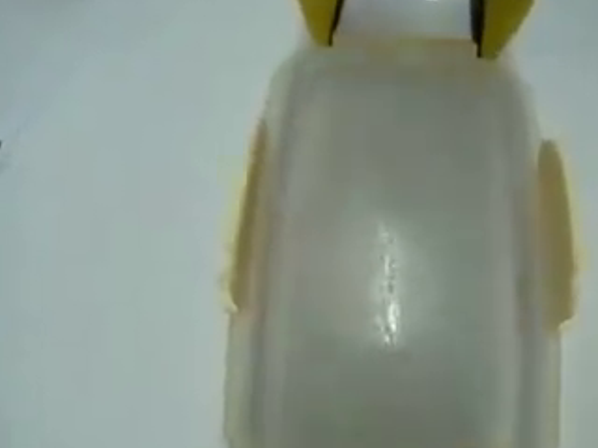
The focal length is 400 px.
<question>Can you estimate how far the point at (492, 238) is from the point at (455, 71)? (Unit: inches) No need to be exact. Tell me briefly.</question>
<answer>Best guess: 3 in.</answer>
<question>Can you tell me whether the point at (348, 353) or the point at (455, 71) is closer to the camera? Answer in a sentence.</question>
<answer>The point at (348, 353) is closer to the camera.</answer>
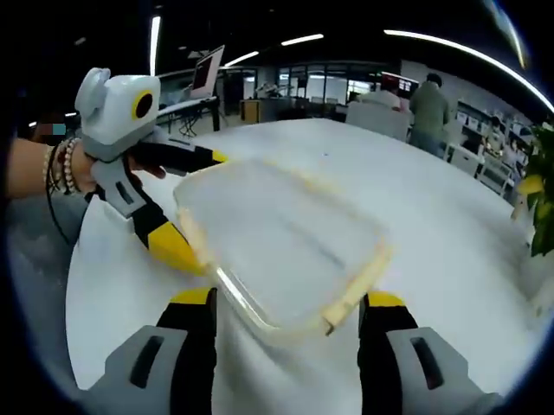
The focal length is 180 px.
<question>Can you estimate how far the point at (340, 159) is from the point at (278, 80)? (Unit: inches) No need to be exact. Tell me briefly.</question>
<answer>Best guess: 239 in.</answer>
<question>Can you tell me whether the point at (273, 92) or the point at (340, 159) is closer to the camera? Answer in a sentence.</question>
<answer>The point at (340, 159) is closer to the camera.</answer>
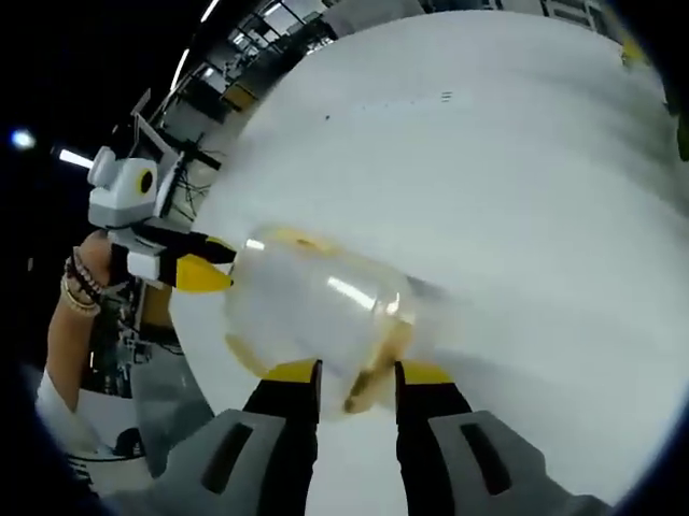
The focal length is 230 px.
<question>Can you estimate how far the point at (230, 117) is from the point at (377, 189)? (Unit: inches) No need to be exact. Tell me briefly.</question>
<answer>Best guess: 243 in.</answer>
<question>Can you tell me whether the point at (479, 130) or the point at (245, 177) is closer to the camera? Answer in a sentence.</question>
<answer>The point at (479, 130) is closer to the camera.</answer>
